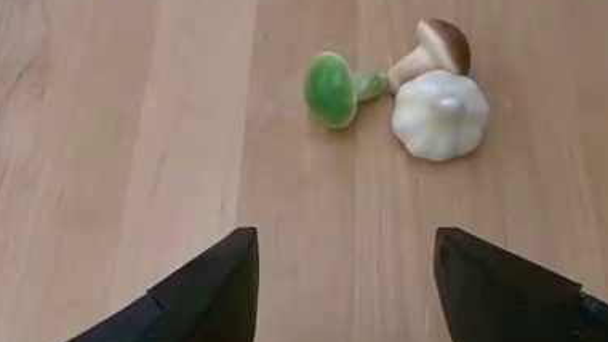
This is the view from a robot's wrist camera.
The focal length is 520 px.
Query: From the tips of the fingers, how far forward along the approach axis is the green-capped mushroom at [338, 87] (centimetres)? Return JSON.
Result: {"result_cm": 10.6}
Query: What's the along-axis gap between the gripper tips and the small mushroom at [445, 51] (centimetres)? Return JSON.
Result: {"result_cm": 11.2}
Query: How much do I need to move up or down, in my own frame, to center the gripper on the small mushroom at [445, 51] (centimetres)? Return JSON. Use signs: + is up.
Result: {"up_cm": 2.9}
